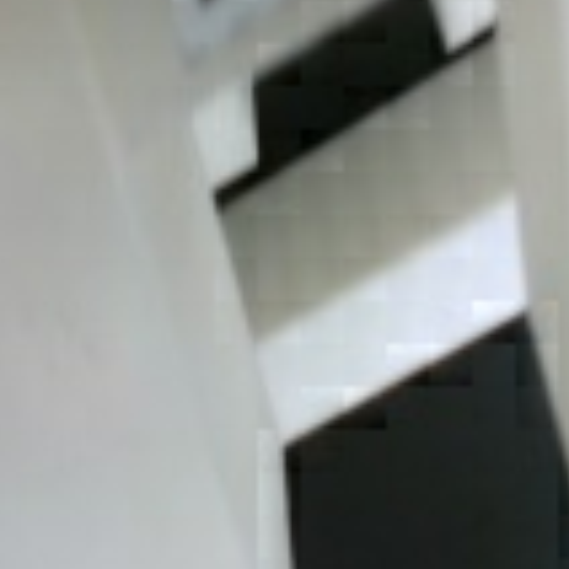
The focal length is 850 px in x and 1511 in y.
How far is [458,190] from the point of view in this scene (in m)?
0.186

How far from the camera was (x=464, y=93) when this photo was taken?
0.637 ft

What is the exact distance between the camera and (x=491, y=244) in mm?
186

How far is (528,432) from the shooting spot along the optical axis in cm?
25.5

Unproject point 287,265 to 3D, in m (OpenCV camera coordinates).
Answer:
(0.001, -0.002, 0.193)

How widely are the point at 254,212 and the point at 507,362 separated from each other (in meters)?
0.082

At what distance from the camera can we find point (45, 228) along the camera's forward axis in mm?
89

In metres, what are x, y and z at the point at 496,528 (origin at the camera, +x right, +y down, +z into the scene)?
(0.065, 0.042, 0.272)

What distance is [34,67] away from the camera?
79mm

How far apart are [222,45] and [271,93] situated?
121 mm

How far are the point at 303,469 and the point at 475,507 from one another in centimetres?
5.6

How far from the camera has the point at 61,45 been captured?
7.9cm

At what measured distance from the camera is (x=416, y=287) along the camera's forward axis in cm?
18.8

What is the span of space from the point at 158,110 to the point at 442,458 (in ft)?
0.613

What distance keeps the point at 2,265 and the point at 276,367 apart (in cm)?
10.6

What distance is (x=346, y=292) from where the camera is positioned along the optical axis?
187 mm

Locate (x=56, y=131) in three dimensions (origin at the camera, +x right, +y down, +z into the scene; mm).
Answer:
(-23, -9, 83)
